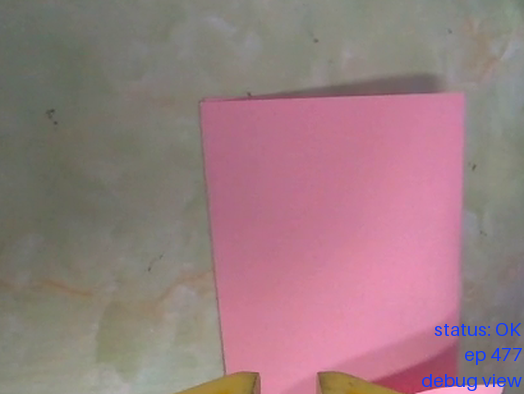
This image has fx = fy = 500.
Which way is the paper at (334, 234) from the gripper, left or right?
right
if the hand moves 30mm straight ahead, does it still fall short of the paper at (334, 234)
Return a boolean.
true
